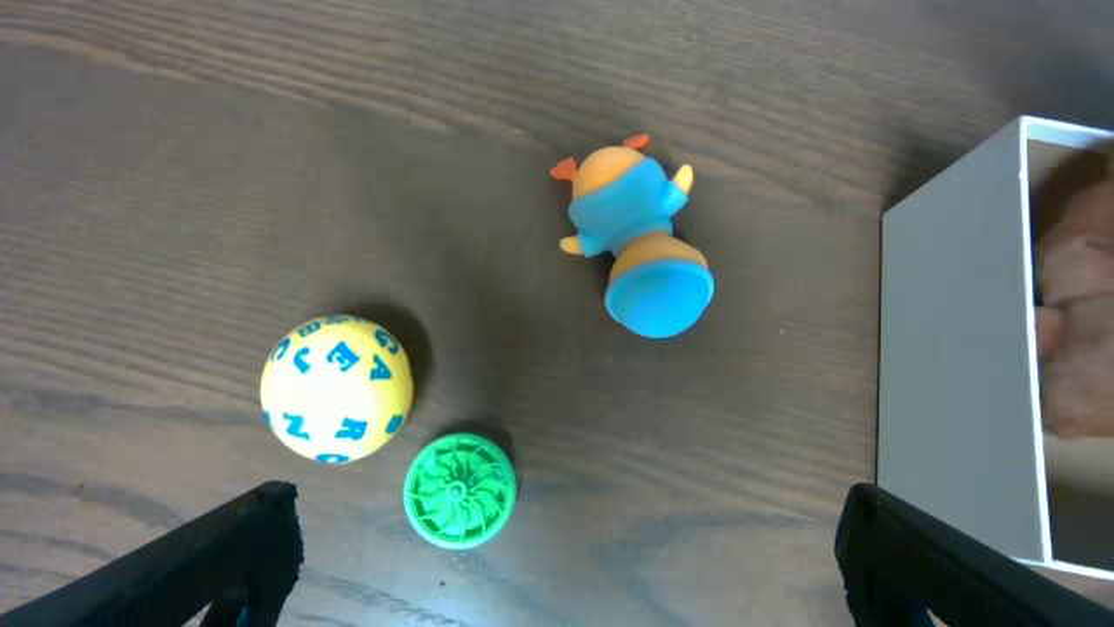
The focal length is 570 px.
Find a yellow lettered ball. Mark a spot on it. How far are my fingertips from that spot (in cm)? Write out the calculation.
Where the fingertips would meet: at (556, 514), depth ≈ 9.5 cm
Yellow lettered ball: at (338, 384), depth ≈ 23.3 cm
Forward = object depth - fingertip depth = 23.3 - 9.5 = 13.8 cm
Right of the fingertips ≈ -9.1 cm
Down from the fingertips ≈ -0.5 cm
Total distance = sqrt(forward^2 + right^2 + down^2) = sqrt(13.8^2 + (-9.1)^2 + (-0.5)^2) = 16.5 cm
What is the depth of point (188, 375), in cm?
28.9
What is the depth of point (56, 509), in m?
0.268
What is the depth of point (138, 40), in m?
0.339
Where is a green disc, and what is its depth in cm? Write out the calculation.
Position in the image: (458, 488)
Edges: (428, 538), (492, 442)
Apparent size = sqrt((492 - 428)^2 + (538 - 442)^2) = 115 px
True size ≈ 5.1 cm
Depth = focal length * true size / apparent size = 570 * 5.1 / 115 = 25.3 cm
